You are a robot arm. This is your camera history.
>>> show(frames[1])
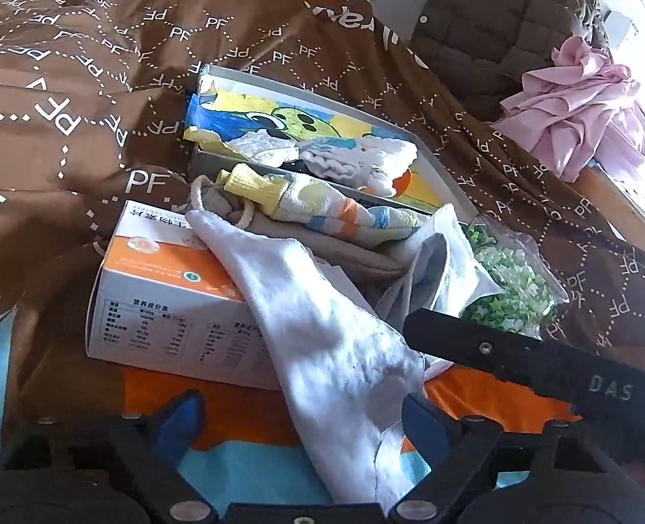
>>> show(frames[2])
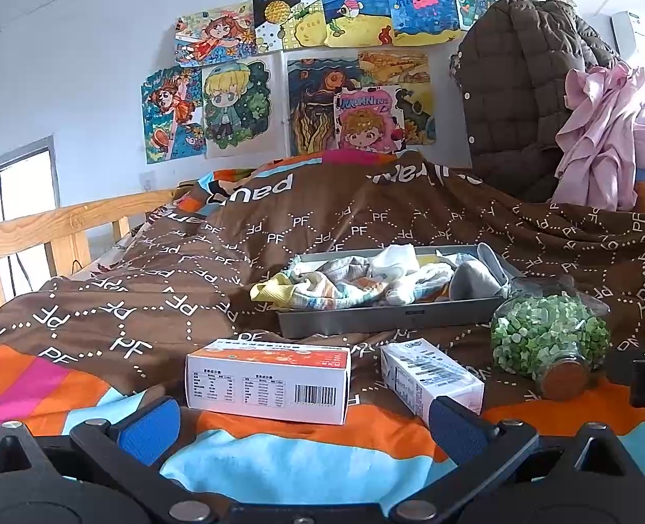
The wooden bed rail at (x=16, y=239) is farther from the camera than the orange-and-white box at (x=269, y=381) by 7.6 in.
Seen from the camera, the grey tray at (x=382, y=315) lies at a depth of 18.1 in.
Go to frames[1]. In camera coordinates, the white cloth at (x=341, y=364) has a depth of 6.4 in.
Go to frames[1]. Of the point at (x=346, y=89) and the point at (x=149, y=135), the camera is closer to the point at (x=149, y=135).
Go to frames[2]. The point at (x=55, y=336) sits 12.0 in from the camera.
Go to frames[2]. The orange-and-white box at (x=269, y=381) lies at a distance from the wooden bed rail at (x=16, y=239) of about 19.7 in.
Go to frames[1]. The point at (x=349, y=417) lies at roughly 6.2 in from the camera.
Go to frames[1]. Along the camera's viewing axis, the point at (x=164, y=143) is 13.1 in out.
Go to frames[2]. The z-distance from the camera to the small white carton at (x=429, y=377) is 12.5 in.
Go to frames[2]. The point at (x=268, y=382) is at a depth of 10.9 in.
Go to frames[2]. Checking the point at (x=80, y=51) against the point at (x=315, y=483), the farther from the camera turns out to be the point at (x=80, y=51).
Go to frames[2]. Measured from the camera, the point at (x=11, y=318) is 11.6 in away.
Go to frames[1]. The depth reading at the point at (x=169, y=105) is 14.7 in.
